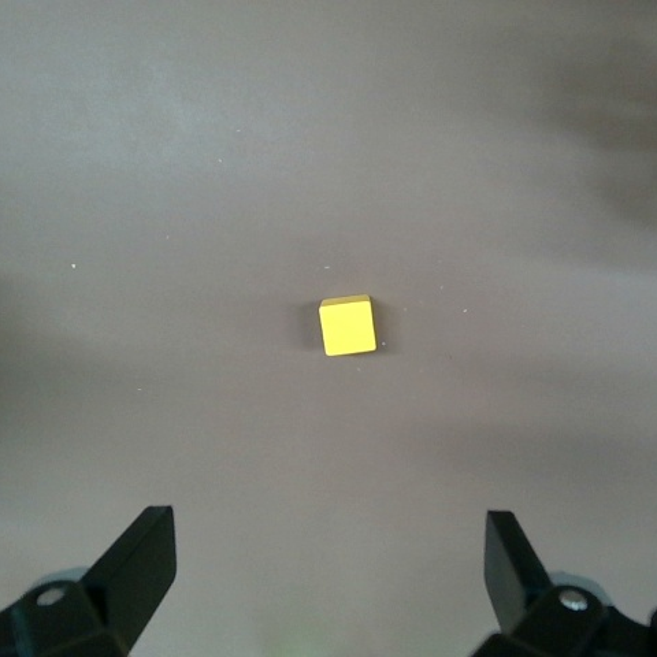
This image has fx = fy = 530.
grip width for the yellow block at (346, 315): 4.9 cm.
